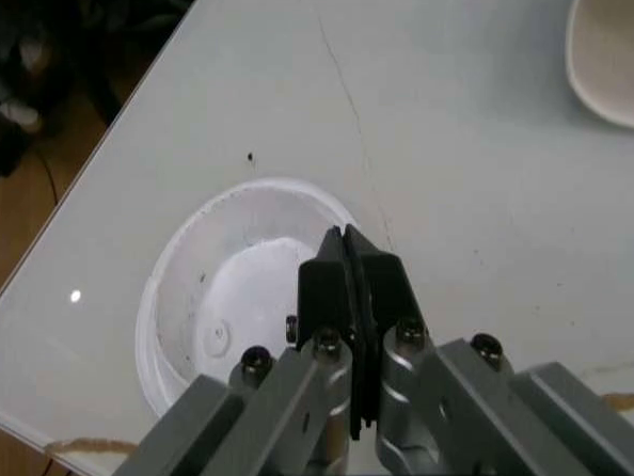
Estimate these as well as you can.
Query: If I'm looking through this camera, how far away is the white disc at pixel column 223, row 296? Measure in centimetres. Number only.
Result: 16.5
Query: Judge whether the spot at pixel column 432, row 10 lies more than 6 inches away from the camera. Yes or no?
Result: Yes
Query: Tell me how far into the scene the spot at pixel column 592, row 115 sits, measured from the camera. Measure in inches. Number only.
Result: 6.6
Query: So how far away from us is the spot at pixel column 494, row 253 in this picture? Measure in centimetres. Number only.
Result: 14.5
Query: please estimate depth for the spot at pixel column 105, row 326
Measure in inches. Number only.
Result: 6.3
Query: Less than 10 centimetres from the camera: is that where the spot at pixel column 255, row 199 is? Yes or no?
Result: No
